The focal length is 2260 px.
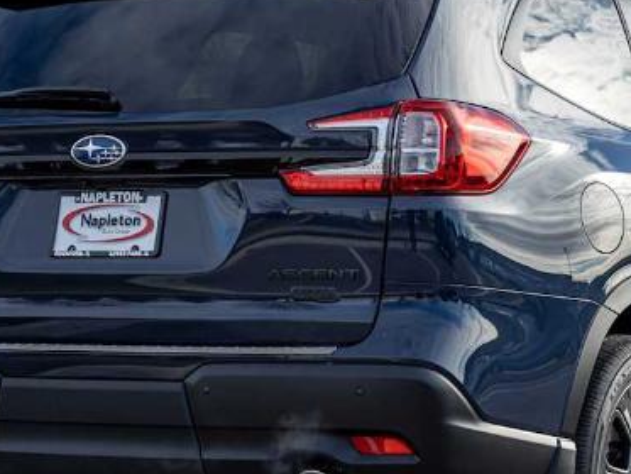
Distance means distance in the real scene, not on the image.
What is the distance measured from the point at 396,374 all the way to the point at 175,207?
2.58ft

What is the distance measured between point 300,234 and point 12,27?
1.28 m

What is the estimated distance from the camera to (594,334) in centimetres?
616

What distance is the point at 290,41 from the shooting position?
610cm

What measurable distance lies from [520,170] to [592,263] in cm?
38

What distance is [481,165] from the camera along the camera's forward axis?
587 cm

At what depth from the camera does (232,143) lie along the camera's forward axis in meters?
5.92

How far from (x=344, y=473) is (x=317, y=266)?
534mm

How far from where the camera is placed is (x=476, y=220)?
5823 mm

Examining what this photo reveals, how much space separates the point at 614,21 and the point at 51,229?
1867 millimetres

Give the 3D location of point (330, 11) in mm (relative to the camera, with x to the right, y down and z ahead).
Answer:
(42, -608, 6110)

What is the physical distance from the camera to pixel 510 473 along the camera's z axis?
589cm

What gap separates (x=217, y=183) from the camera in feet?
19.5

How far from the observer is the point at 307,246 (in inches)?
230

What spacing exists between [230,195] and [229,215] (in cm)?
5

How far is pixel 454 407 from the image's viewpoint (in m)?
5.74

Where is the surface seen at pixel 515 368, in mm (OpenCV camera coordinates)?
(523, 344, 5909)

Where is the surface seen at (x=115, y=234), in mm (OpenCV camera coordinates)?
(-532, -6, 6083)
